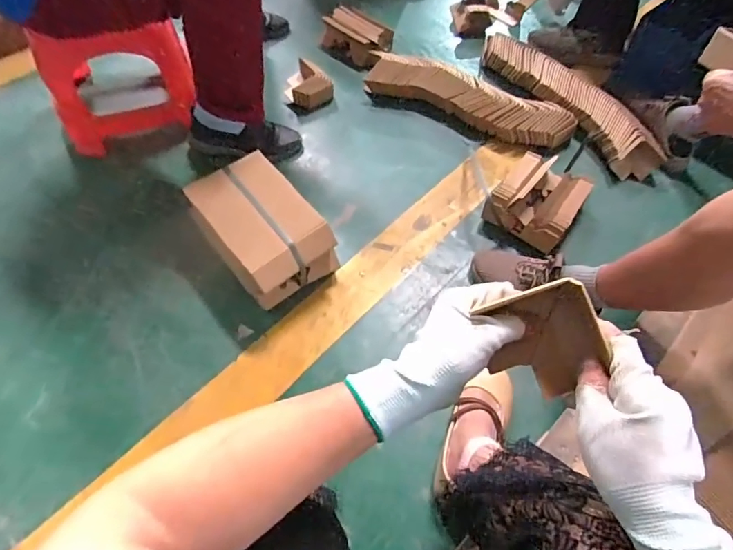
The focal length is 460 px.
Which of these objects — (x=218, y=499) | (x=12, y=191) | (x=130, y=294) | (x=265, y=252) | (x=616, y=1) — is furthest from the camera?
(x=616, y=1)

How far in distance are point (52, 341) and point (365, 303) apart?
54.9cm

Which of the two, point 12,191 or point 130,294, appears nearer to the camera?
point 130,294

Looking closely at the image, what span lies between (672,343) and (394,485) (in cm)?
50.0

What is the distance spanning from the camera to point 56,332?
0.85 meters

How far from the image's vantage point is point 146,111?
108.3 centimetres

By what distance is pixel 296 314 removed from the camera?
2.855ft

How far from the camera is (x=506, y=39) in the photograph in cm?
127.1

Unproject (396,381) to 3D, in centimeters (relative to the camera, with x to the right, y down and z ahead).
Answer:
(2.2, 7.5, 32.5)

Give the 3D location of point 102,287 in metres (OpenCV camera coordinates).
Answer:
(-0.497, 0.024, 0.909)

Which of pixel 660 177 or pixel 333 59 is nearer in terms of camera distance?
pixel 660 177

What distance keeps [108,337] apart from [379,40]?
0.99m

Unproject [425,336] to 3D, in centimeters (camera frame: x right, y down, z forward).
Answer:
(4.6, 4.7, 34.9)

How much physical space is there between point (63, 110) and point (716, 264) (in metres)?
1.23

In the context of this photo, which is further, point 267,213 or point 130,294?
point 130,294

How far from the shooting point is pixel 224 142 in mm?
1054

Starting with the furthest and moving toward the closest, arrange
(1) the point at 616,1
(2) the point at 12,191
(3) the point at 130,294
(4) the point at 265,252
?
(1) the point at 616,1 → (2) the point at 12,191 → (3) the point at 130,294 → (4) the point at 265,252

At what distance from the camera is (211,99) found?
975 mm

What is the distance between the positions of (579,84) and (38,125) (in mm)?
1346

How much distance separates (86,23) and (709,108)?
41.01 inches

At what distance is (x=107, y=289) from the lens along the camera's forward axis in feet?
2.98

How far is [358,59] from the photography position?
1302 millimetres

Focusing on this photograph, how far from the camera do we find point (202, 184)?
2.791 feet
